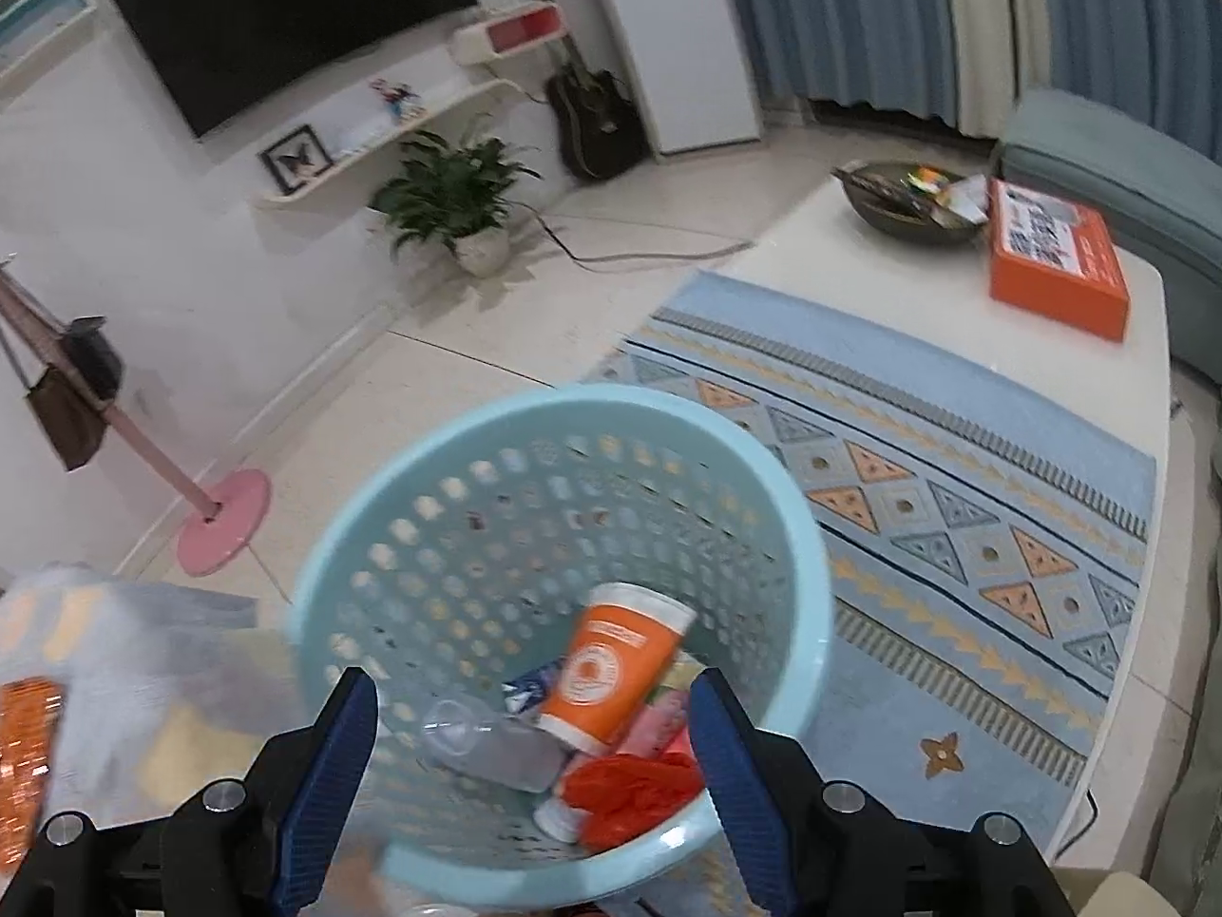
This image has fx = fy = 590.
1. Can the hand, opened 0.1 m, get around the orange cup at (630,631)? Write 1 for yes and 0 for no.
1
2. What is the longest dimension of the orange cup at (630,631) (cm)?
11.6
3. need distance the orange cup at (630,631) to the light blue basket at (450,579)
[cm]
12.4
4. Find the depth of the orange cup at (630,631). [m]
0.380
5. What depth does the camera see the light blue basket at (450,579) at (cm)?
38.7
